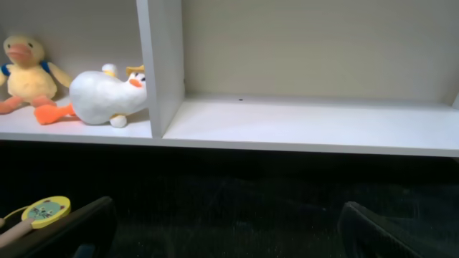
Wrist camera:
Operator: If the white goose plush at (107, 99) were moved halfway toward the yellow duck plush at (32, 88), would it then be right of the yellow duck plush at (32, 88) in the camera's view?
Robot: yes
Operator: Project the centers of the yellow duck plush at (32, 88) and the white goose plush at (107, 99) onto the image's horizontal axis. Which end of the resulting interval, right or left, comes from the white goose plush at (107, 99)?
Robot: right
